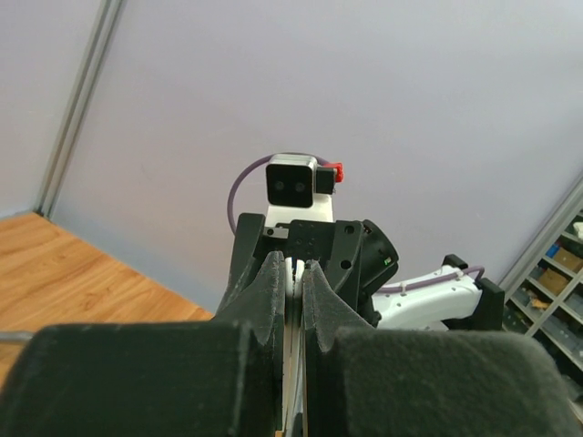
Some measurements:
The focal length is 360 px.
Measured from the camera, point x=547, y=279 is 3489 mm away.
Of point x=540, y=226 and point x=167, y=223, the more remote from the camera is point x=167, y=223.
The camera is separated from point x=5, y=327 by 538 mm.
Point x=26, y=266 has a depth from the camera of 663 mm.
From the lens, point x=350, y=345 is about 34 mm away.
The distance from the camera to point x=421, y=247 comes out to 773 mm.
A string stretched from point x=167, y=223 to point x=421, y=247 would measure 585 mm.
